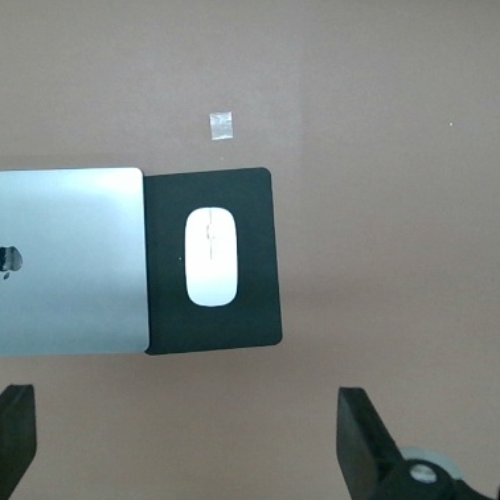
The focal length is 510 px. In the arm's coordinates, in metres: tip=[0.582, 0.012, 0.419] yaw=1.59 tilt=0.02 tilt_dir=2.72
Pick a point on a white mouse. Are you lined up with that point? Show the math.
White mouse: pixel (210, 226)
Going straight down, the gripper lands at: (208, 233)
Error right in the image ≈ 0.002 m
Error up in the image ≈ 0.007 m
Image right, in the arm's axes = (cos(yaw), sin(yaw)) = (cos(1.59), sin(1.59)) = (-0.019, 1.000)
Image up, in the arm's axes = (-sin(yaw), cos(yaw)) = (-1.000, -0.019)
Move = error right × image right + error up × image up = 0.002 × (-0.019, 1.000) + 0.007 × (-1.000, -0.019) = (-0.007, 0.002) m
Goal = tip + move = (0.582, 0.012) + (-0.007, 0.002) = (0.575, 0.014) m
Distance to move = √((-0.007)² + 0.002²) = 0.007 m
Lined up (within 0.02 m)? 0.007 < 0.02, so yes
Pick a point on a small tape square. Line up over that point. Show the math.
Small tape square: pixel (222, 119)
Going straight down, the gripper lands at: (208, 233)
Error right in the image ≈ 0.018 m
Error up in the image ≈ 0.129 m
Image right, in the arm's axes = (cos(yaw), sin(yaw)) = (cos(1.59), sin(1.59)) = (-0.019, 1.000)
Image up, in the arm's axes = (-sin(yaw), cos(yaw)) = (-1.000, -0.019)
Move = error right × image right + error up × image up = 0.018 × (-0.019, 1.000) + 0.129 × (-1.000, -0.019) = (-0.129, 0.016) m
Goal = tip + move = (0.582, 0.012) + (-0.129, 0.016) = (0.453, 0.028) m
Distance to move = √((-0.129)² + 0.016²) = 0.130 m
Already lined up (within 0.02 m)? 0.130 ≥ 0.02, so no
